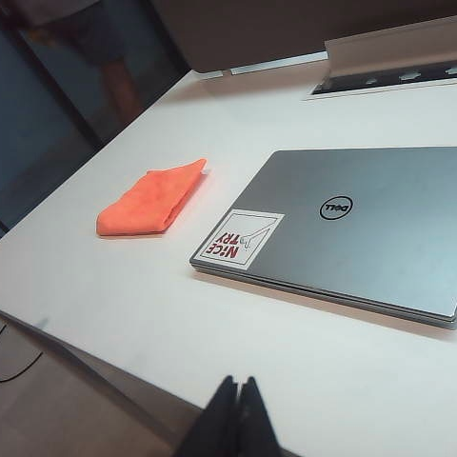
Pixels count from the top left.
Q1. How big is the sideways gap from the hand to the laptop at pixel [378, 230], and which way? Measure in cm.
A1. 10.3 centimetres right

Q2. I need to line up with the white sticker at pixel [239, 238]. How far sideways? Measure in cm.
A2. 5.2 centimetres left

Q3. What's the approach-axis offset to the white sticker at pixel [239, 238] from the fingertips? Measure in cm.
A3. approx. 38.7 centimetres

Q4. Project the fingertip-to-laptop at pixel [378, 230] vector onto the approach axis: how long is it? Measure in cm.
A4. approx. 32.3 centimetres

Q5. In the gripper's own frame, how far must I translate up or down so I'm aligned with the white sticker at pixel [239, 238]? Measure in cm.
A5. 21.1 centimetres down

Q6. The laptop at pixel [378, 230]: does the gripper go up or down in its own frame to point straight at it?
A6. down

